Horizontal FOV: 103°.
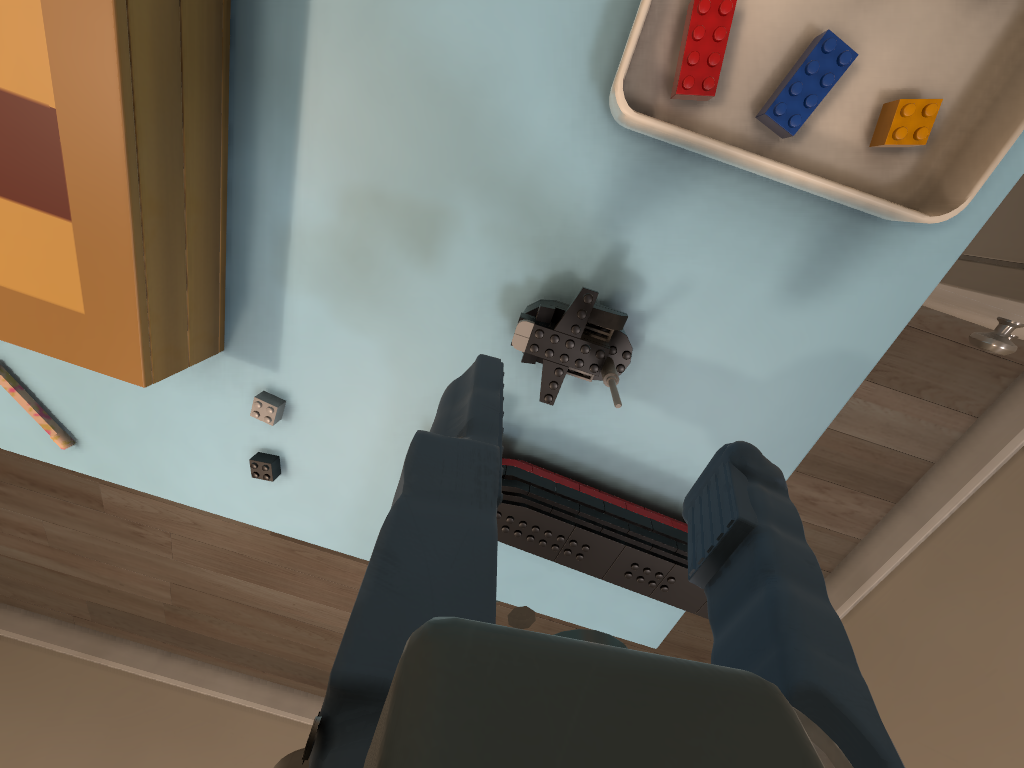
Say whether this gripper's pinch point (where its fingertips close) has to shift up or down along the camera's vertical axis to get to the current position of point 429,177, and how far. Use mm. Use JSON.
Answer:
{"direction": "up", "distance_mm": 109}

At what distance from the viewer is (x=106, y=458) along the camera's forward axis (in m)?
0.309

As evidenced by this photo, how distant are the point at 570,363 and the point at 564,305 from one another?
0.110 feet

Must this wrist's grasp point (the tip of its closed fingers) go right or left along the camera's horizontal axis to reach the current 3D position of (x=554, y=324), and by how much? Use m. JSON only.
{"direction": "right", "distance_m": 0.029}

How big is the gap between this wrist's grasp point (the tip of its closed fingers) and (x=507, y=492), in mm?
105

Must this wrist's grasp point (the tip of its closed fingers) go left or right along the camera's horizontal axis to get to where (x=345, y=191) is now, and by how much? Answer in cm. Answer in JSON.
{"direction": "left", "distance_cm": 7.9}

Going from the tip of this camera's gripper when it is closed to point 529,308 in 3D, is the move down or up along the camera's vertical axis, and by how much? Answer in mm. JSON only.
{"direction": "up", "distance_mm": 45}

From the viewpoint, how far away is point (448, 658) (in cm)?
2.7

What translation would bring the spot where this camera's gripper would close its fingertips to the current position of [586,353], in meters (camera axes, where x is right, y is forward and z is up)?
(0.044, 0.053, 0.020)

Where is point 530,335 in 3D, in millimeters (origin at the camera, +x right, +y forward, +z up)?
(9, 205, 24)

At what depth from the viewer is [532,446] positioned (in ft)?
0.871

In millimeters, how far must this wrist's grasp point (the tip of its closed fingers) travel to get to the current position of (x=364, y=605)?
99

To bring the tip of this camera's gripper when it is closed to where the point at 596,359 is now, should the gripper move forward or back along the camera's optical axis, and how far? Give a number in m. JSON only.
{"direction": "forward", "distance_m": 0.055}

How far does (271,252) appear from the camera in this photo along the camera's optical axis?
9.04 inches

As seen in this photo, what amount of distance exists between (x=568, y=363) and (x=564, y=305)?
34mm

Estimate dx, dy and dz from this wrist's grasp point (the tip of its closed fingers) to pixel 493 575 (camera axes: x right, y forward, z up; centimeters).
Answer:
(0.4, -8.5, -2.5)

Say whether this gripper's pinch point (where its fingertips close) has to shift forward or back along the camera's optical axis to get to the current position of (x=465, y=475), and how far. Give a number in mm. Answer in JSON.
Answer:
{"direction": "back", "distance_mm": 67}

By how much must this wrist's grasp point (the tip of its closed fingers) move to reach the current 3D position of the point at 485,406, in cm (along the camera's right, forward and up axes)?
(0.0, -3.9, -0.1)

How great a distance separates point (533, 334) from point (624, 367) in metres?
0.054

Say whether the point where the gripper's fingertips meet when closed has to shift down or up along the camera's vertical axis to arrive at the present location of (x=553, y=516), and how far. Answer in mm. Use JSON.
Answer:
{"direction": "down", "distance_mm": 71}
